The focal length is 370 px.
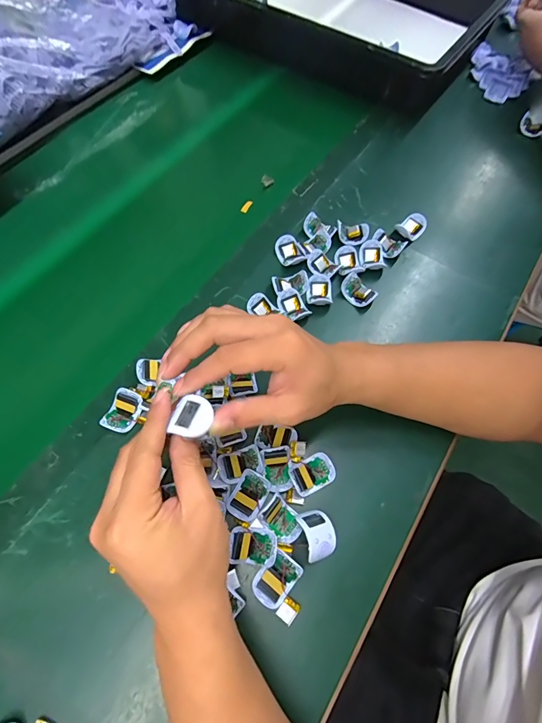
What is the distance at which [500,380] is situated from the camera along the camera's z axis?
13.45 inches

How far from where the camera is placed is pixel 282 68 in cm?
67.9

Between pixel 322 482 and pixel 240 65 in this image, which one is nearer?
pixel 322 482

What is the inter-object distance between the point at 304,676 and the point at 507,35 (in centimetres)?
108.3

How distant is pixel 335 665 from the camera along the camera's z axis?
0.315 m

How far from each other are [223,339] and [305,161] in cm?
72.8

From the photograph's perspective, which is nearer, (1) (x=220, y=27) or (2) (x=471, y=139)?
(2) (x=471, y=139)

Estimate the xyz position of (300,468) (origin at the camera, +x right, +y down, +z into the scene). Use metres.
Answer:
(0.029, 0.103, 0.361)

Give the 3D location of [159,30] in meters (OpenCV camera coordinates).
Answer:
(-0.207, -0.613, 0.689)

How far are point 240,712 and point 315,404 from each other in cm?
20.0

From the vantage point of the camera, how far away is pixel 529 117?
60.5 centimetres

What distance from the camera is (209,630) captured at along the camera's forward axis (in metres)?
0.233

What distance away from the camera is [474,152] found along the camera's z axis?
594 millimetres

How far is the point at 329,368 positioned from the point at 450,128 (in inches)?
22.84

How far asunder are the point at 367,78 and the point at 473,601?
750 mm

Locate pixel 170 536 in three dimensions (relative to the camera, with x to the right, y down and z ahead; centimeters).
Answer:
(-6.1, 10.7, 22.8)

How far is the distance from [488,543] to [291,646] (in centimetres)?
29.2

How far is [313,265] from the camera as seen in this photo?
0.471m

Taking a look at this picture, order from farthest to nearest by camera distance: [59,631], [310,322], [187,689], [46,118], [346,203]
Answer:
[46,118] > [346,203] > [310,322] > [59,631] > [187,689]

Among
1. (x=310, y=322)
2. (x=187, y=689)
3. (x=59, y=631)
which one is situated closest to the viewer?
(x=187, y=689)

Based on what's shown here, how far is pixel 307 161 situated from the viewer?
841 mm

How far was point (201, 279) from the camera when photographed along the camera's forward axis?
167.2cm

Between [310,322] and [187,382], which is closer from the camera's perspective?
[187,382]
